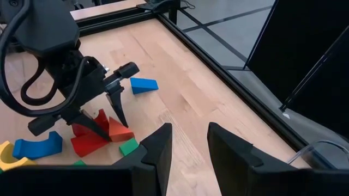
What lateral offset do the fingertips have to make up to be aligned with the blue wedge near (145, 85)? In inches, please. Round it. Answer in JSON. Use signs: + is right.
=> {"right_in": -3}
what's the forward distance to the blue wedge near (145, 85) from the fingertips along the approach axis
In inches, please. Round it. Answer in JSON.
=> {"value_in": 12}
